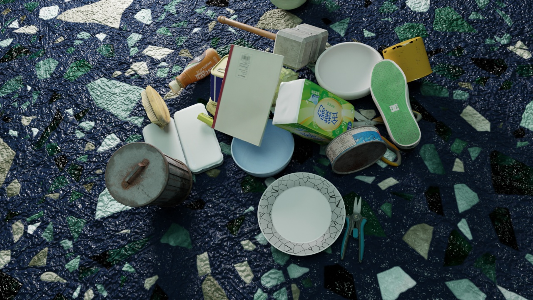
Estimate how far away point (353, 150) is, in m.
0.836
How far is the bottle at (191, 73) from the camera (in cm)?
109.7
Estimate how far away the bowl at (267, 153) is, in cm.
92.5
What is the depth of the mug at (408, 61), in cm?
96.3
